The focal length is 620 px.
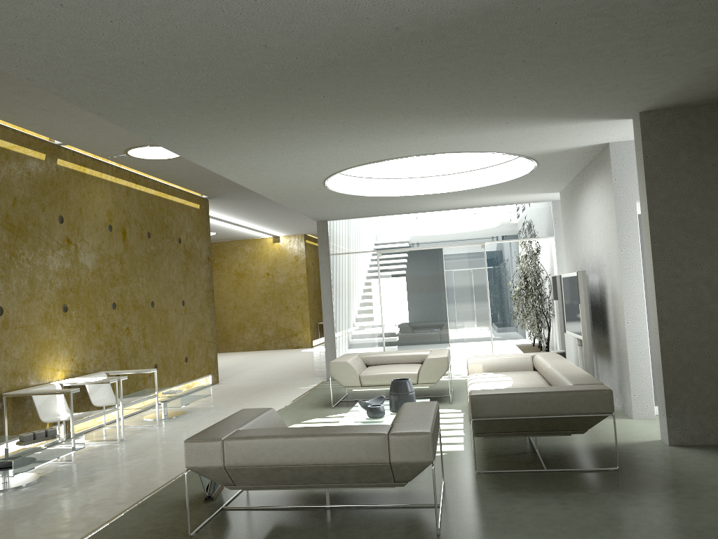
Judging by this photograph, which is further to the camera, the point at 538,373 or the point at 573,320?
the point at 573,320

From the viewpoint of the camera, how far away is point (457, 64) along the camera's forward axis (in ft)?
12.3

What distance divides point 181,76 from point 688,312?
13.7 ft

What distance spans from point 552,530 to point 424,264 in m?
7.05

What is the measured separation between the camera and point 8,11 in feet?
8.97

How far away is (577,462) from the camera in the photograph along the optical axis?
4.68m

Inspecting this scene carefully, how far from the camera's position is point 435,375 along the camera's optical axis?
7.52m

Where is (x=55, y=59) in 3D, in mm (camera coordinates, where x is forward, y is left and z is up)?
(3271, 1595, 1105)

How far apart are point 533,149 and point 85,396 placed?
224 inches

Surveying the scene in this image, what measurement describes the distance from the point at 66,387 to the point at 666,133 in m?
6.48

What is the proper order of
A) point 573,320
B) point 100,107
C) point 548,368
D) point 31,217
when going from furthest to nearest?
point 573,320
point 31,217
point 548,368
point 100,107

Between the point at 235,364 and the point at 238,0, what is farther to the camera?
the point at 235,364

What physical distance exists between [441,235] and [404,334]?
1751 mm

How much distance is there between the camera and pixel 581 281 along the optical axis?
21.1 feet

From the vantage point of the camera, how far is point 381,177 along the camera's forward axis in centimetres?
839

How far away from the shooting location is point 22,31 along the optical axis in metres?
2.93

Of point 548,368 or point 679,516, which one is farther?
point 548,368

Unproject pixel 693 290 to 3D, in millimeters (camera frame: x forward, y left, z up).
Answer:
(4973, -2672, -165)

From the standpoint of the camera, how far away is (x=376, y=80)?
392 centimetres

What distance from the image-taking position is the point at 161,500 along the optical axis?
4.43m

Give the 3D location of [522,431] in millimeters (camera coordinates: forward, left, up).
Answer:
(4682, -1227, -1222)

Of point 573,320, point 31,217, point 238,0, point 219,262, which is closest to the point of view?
point 238,0

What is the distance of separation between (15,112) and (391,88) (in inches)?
153
